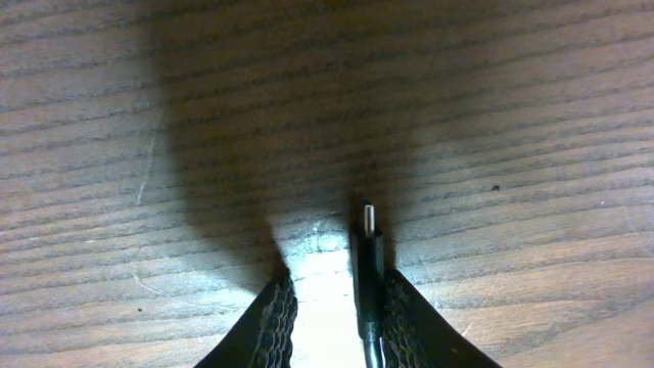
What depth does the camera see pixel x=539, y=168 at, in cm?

8.2

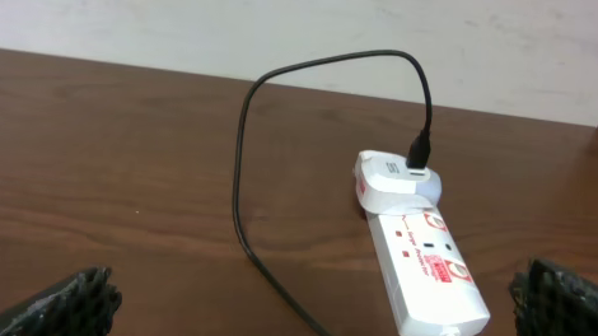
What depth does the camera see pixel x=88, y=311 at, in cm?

8.3

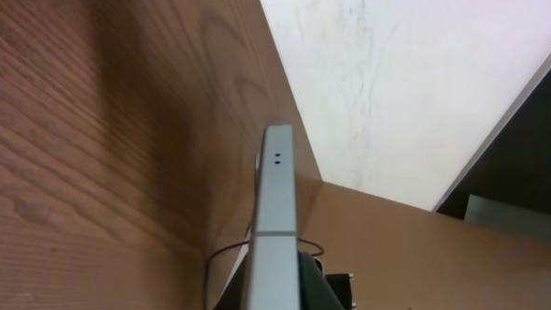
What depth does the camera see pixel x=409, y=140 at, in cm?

61.6

